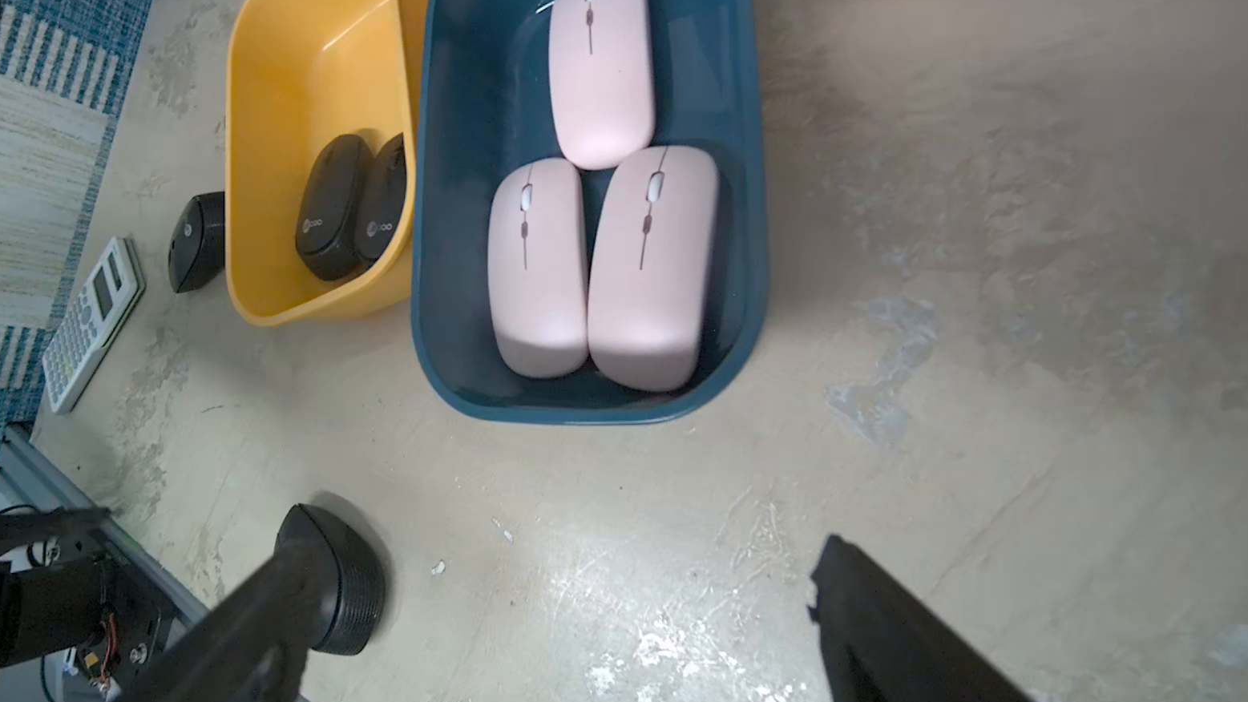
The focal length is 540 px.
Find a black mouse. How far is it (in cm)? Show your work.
Position in the image: (336, 182)
Edge pixels: (324, 279), (340, 135)
Span in pixels = sqrt((340 - 324)^2 + (279 - 135)^2) = 145 px
Real span: about 9.7 cm
Depth = focal length * real span / span in pixels = 540 * 9.7 / 145 = 36.1 cm
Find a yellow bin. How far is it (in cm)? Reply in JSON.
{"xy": [325, 52], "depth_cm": 43.5}
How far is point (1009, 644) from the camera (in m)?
0.190
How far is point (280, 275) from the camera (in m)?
0.372
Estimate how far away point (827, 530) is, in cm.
22.2
